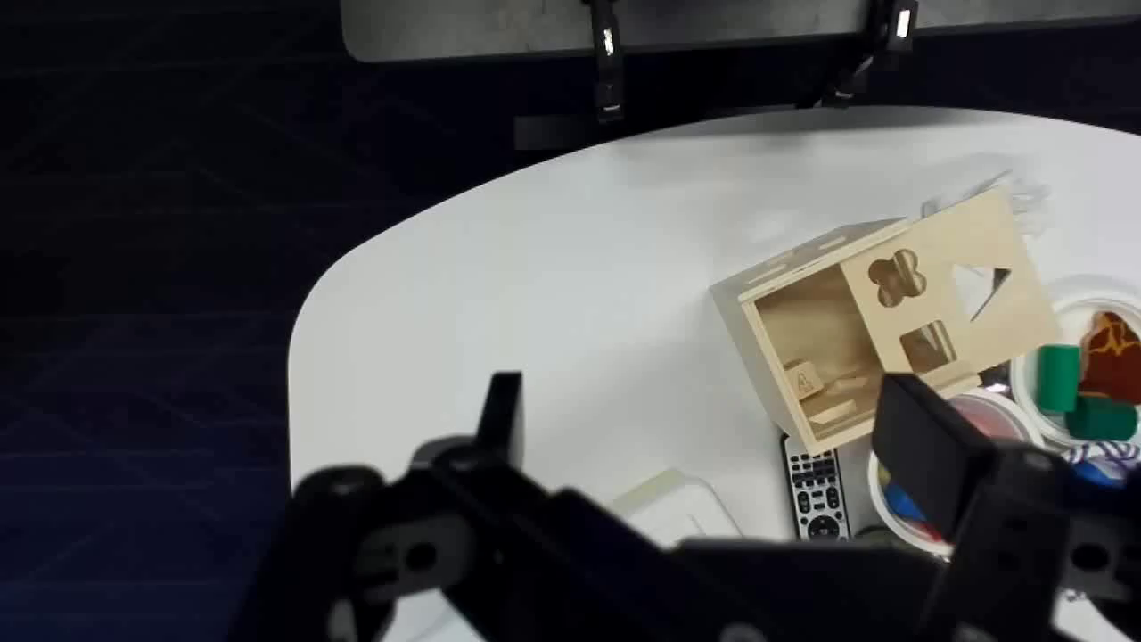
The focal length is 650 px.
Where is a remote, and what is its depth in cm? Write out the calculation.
Position in the image: (809, 469)
Edges: (790, 492), (841, 483)
Apparent span = √((841 − 790)² + (492 − 483)²) = 52 px
Real span ≈ 4.8 cm
Depth = focal length × real span ÷ apparent span = 650 × 4.8 ÷ 52 = 60.0 cm
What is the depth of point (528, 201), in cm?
64.8
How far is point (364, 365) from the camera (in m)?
0.674
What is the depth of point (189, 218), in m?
1.519
